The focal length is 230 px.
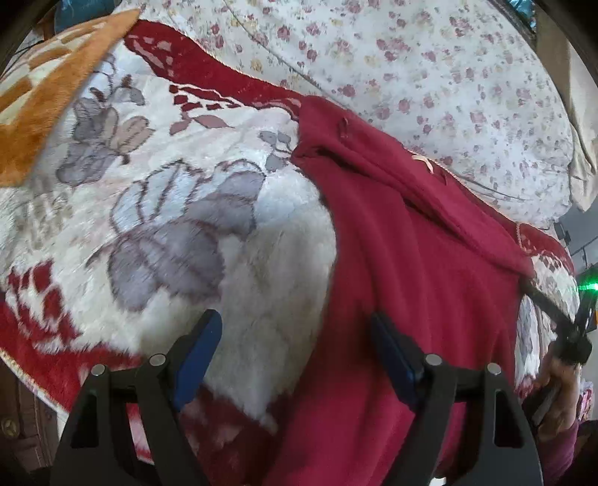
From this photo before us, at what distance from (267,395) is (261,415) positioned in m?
0.014

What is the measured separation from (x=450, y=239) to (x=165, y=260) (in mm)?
266

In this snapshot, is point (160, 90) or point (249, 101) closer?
point (160, 90)

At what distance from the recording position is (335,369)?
120 millimetres

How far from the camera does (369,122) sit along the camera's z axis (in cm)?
36.8

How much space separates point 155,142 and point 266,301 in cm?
19.6

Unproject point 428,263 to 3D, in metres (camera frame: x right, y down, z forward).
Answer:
(0.122, 0.011, 0.186)

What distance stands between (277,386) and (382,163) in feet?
0.669

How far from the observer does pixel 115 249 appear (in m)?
0.124

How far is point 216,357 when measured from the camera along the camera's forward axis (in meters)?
0.115

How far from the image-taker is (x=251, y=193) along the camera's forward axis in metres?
0.164

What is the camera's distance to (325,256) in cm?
16.6

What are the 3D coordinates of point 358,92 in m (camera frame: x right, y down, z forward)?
(0.112, -0.287, 0.333)

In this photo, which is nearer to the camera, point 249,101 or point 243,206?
point 243,206

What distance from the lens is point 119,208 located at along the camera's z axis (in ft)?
0.459

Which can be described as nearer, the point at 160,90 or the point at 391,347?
the point at 391,347

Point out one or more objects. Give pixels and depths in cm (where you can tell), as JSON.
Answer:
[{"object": "red garment", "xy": [411, 269], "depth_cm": 15.3}, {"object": "orange cloth", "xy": [49, 97]}, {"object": "plush blanket", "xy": [239, 262], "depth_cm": 14.4}]

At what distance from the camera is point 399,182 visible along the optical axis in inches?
7.80
